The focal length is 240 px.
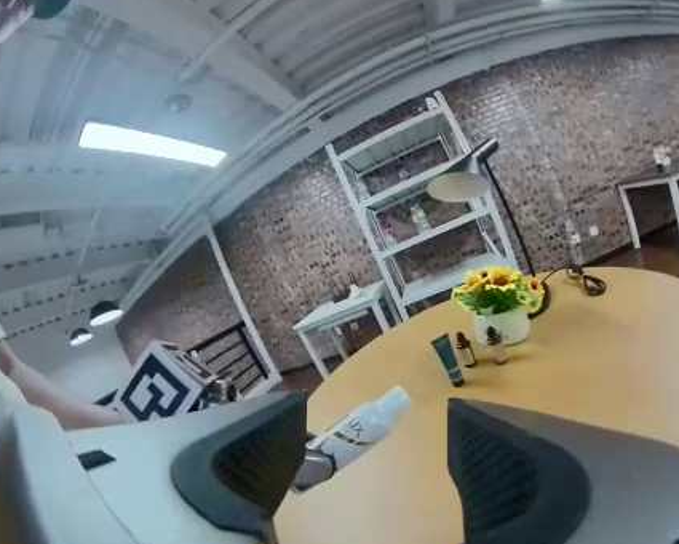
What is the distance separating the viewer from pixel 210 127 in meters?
2.332

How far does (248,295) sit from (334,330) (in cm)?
146.0

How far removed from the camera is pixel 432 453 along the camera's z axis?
297 mm

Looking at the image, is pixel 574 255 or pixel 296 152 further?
pixel 296 152

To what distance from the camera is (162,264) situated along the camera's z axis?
407.1 centimetres

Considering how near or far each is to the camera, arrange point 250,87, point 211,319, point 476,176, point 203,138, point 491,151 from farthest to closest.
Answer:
point 211,319
point 203,138
point 250,87
point 491,151
point 476,176

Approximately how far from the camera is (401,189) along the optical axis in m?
1.751

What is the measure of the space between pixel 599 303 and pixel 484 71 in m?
2.822

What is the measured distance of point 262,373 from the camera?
3.334 m

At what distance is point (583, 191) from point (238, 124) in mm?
3855

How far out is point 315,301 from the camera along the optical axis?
3.005 m

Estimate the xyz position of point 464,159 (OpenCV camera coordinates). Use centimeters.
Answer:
(31.6, -29.9, 53.9)

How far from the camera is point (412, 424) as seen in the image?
14.96 inches

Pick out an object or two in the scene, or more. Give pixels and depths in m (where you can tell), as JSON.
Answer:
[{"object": "tube", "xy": [444, 356], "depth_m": 0.416}, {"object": "white bottle", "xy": [358, 431]}]

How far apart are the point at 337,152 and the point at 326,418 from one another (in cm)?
266.2

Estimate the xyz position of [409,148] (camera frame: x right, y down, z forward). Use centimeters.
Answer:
(68.0, -126.6, 220.8)

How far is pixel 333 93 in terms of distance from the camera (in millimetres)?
2064

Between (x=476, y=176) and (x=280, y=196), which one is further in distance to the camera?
(x=280, y=196)
